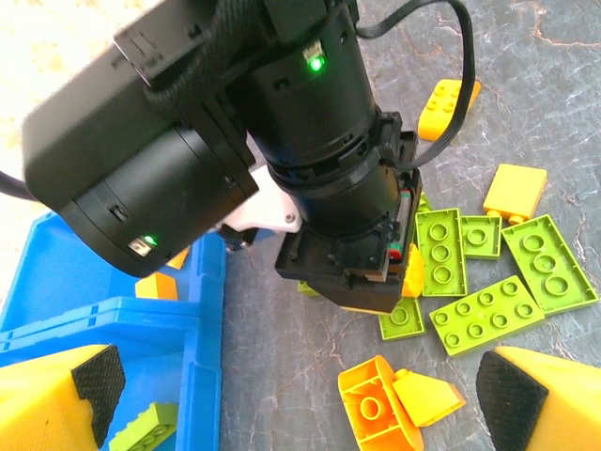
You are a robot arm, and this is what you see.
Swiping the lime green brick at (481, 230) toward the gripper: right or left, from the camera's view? Left
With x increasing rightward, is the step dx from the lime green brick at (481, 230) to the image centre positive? No
